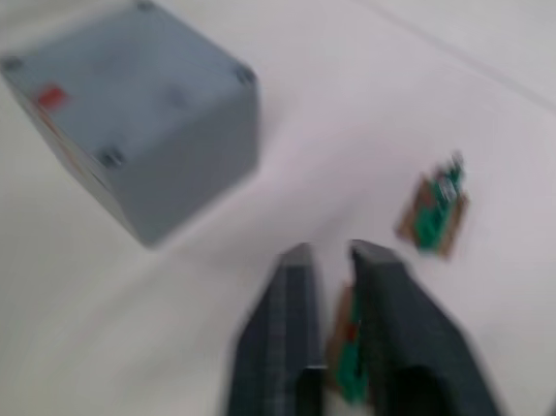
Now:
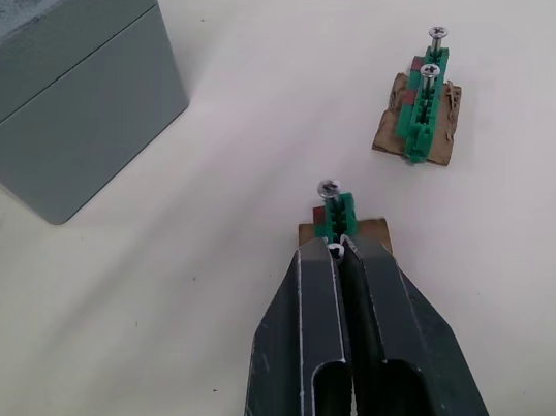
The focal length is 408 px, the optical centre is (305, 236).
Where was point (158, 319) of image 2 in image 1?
[218, 336]
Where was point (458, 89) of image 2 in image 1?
[467, 200]
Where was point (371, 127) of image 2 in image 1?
[396, 215]
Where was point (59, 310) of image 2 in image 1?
[144, 314]
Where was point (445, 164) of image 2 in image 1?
[447, 257]
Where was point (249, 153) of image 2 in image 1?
[300, 218]
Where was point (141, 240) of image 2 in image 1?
[210, 271]
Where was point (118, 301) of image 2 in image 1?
[189, 317]
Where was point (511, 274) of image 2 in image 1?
[479, 350]
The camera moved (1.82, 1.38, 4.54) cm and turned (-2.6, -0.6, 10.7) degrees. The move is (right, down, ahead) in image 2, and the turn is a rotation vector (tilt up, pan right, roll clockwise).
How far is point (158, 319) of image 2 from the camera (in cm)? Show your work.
In image 1: (218, 336)
Lens distortion: small
Corrected for the turn = (218, 336) rotated by (2.6, 0.6, -10.7) degrees = (241, 330)
Shift in x = 241 - 158 = 83 px
Pixels from centre = 241 - 305 = -64 px
Depth = (focal length * move right - pixels from centre * move ahead) / shift = (408 * 1.82 - (-64) * 4.54) / 83 = (742.56 - (-290.56)) / 83 = 1033.12 / 83 = 12.4 cm
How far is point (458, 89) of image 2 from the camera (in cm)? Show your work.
In image 1: (467, 200)
Lens distortion: small
Corrected for the turn = (467, 200) rotated by (2.6, 0.6, -10.7) degrees = (462, 151)
Shift in y = 151 - 89 = 62 px
Pixels from centre = 151 - 236 = -85 px
Depth = (focal length * move down - pixels from centre * move ahead) / shift = (408 * 1.38 - (-85) * 4.54) / 62 = (563.04 - (-385.9)) / 62 = 948.94 / 62 = 15.3 cm
